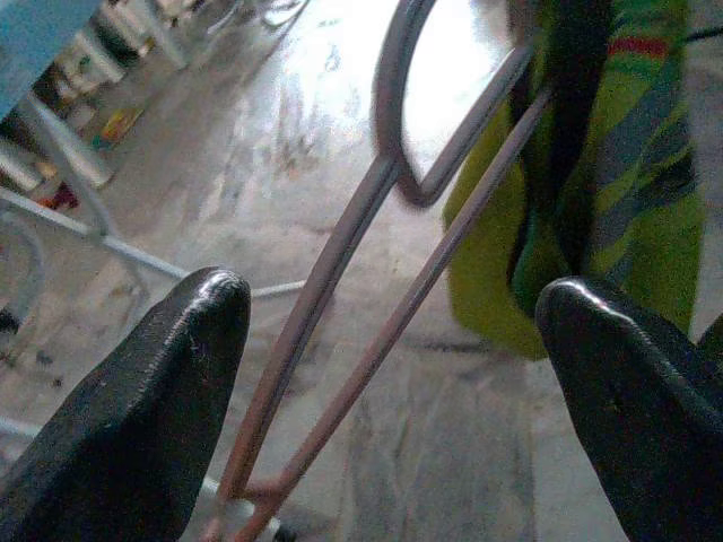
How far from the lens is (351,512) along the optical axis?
0.746 meters

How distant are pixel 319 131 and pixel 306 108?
0.449 feet

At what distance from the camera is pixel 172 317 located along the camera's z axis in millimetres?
73

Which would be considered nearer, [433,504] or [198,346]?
[198,346]

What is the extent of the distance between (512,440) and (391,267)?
412mm

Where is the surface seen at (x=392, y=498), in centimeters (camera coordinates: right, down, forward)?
(4.2, 37.0, 73.7)

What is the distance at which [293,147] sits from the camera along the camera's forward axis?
1326mm

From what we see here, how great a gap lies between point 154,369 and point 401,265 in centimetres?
90.6

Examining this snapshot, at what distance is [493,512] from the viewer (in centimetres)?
68.0

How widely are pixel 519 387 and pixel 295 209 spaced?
69.6 centimetres

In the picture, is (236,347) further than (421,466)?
No

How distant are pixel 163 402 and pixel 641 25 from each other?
8.09 inches

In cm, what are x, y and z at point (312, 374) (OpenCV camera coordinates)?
(-10.6, 20.6, 89.9)

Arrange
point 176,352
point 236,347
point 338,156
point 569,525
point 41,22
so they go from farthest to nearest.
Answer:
point 338,156 > point 569,525 > point 41,22 > point 236,347 > point 176,352

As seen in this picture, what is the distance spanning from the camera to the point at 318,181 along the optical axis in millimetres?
1204

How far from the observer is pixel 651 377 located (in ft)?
0.213

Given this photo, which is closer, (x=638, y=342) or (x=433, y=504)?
(x=638, y=342)

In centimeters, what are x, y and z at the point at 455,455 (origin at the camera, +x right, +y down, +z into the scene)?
(14.5, 30.2, 73.9)

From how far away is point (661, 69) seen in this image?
17.7 centimetres

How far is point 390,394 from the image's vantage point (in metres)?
0.828

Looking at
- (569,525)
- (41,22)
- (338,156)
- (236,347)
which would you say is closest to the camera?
(236,347)

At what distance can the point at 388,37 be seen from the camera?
0.465 ft

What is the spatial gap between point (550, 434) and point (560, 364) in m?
0.706
